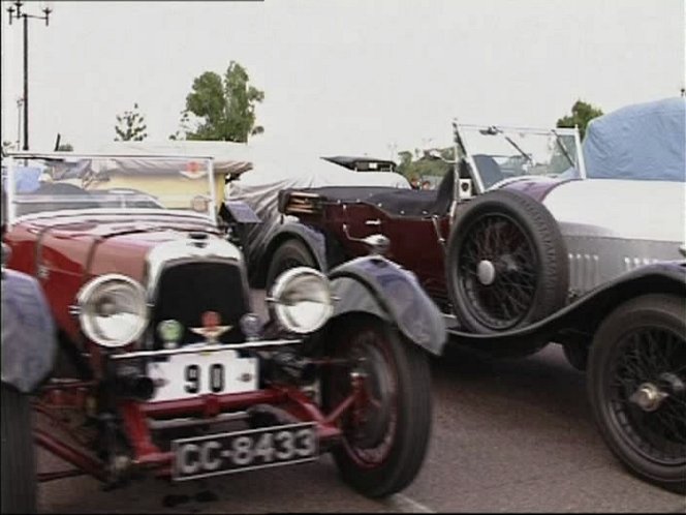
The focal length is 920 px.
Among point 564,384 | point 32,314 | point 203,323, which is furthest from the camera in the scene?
point 564,384

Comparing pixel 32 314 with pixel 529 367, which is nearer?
pixel 32 314

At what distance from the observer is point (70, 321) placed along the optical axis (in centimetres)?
434

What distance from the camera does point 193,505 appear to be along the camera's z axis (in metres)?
3.69

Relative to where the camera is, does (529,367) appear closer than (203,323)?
No

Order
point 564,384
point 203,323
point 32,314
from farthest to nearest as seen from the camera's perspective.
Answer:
point 564,384 > point 203,323 > point 32,314

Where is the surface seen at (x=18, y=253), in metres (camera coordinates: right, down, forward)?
(-1.72, -0.02, 4.87)

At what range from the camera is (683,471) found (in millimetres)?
4031

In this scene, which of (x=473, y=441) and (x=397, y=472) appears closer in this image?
(x=397, y=472)

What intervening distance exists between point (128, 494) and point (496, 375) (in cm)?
335

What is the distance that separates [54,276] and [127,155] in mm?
904

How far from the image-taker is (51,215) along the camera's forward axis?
4902 millimetres

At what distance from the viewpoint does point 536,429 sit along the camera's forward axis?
512 cm

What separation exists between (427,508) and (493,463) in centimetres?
78

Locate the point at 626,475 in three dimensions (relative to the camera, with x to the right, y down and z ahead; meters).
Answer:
(1.33, 1.02, 4.31)

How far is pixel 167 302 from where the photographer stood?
153 inches

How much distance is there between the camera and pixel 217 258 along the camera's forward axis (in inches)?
158

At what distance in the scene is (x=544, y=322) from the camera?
491 centimetres

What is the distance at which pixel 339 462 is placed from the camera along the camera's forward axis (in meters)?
4.05

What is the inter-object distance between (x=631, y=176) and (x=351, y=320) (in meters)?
8.26

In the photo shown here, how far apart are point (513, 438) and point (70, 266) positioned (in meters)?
2.46

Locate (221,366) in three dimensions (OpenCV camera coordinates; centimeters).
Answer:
(-50, 45, 381)

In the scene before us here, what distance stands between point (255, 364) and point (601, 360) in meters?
1.76
